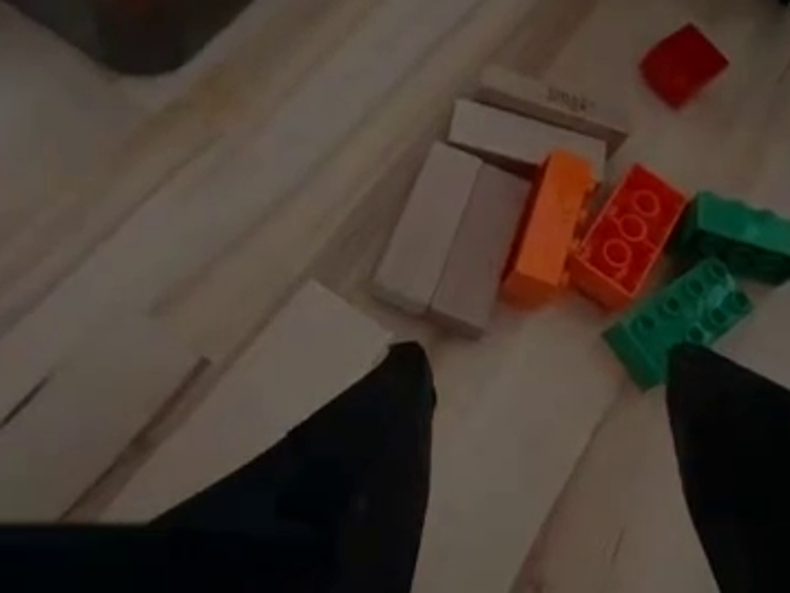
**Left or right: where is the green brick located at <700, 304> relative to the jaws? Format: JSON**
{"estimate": "right"}

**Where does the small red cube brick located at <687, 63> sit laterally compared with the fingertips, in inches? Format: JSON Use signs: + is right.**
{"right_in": 3.6}

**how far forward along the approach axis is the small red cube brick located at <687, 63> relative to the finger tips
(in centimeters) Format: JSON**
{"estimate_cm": 29.0}

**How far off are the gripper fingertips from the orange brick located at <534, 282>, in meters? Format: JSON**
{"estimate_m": 0.187}

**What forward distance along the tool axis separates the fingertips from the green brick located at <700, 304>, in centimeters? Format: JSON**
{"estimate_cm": 19.9}

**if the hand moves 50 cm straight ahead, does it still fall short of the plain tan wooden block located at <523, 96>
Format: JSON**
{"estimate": false}

